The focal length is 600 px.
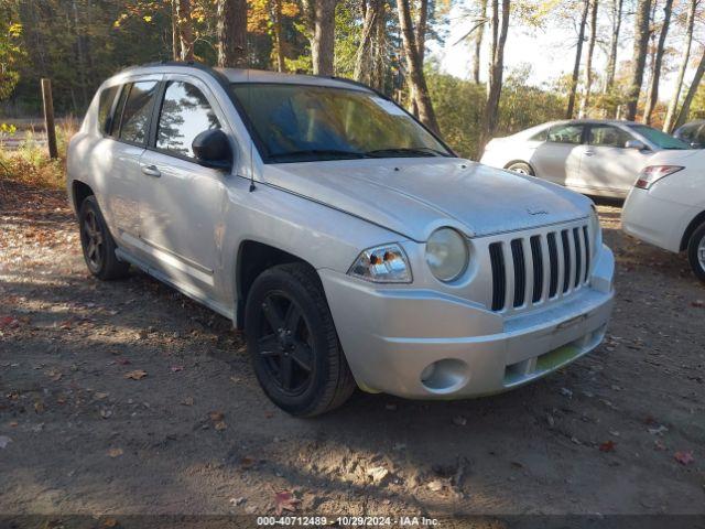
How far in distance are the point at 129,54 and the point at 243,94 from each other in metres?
43.2

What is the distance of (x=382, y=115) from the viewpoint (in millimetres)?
4406

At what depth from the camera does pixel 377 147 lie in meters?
3.96

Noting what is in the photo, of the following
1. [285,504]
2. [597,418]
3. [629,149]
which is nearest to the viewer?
[285,504]

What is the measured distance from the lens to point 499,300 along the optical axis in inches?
110

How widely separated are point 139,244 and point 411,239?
2685 millimetres

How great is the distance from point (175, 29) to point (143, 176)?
45.7ft

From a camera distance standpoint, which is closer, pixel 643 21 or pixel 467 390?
pixel 467 390

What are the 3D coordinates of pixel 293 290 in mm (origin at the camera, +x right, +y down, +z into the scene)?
(-294, 129, 3000)

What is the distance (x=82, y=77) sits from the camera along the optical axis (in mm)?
40094

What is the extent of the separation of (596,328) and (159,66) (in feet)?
11.7

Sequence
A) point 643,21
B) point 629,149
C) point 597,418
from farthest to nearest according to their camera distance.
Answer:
point 643,21, point 629,149, point 597,418

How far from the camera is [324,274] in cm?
283

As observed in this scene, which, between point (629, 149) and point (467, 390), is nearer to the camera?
point (467, 390)

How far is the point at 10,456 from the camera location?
2.90 meters

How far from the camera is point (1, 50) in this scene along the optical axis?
9.98 meters

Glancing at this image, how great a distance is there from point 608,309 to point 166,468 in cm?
251

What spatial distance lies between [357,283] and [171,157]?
2.01 meters

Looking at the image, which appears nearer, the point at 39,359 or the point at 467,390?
the point at 467,390

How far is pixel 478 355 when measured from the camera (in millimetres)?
2701

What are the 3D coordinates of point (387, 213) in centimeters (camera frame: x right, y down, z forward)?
(16, -24, 277)

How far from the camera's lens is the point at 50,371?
12.5 feet

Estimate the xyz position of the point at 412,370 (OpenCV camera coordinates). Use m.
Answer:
(0.27, 0.48, 2.71)
